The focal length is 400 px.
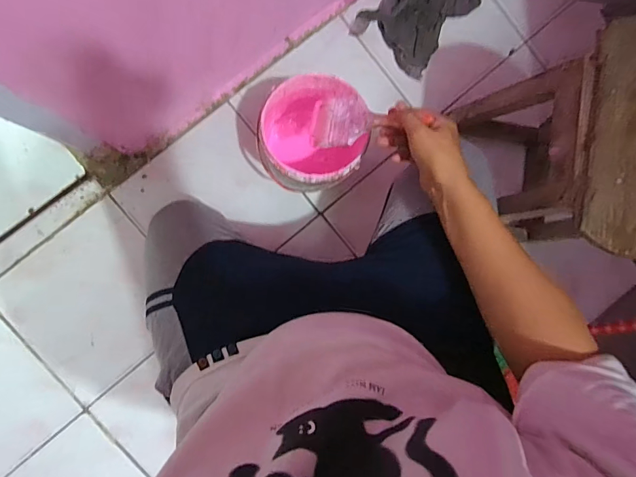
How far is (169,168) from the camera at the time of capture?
2.677ft

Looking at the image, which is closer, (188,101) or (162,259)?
(162,259)

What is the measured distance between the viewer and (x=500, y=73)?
0.874 metres

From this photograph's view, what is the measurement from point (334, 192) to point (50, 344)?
0.648 meters

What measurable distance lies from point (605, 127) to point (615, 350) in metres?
0.541

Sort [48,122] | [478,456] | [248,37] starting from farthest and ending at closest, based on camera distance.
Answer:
[248,37] > [48,122] > [478,456]

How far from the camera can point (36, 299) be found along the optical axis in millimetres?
794

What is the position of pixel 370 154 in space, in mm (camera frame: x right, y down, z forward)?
(107, -171, 814)

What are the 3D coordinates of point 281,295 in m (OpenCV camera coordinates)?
(-0.053, 0.082, 0.584)

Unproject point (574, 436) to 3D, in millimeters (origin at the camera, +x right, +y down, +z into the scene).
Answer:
(186, 143, 291)

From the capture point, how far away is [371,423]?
31.9 centimetres

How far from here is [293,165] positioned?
86.6 cm

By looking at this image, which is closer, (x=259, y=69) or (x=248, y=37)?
(x=248, y=37)

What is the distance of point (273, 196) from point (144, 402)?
48.9cm

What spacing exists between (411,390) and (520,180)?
2.326ft

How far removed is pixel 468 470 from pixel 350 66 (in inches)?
31.46

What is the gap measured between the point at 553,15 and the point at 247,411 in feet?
3.493

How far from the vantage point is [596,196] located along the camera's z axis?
0.487m

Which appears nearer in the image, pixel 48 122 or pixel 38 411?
pixel 48 122

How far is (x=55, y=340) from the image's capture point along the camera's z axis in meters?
0.801

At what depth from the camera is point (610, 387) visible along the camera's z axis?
333mm

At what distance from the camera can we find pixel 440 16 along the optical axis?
0.861 m

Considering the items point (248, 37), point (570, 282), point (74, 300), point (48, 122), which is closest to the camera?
point (48, 122)
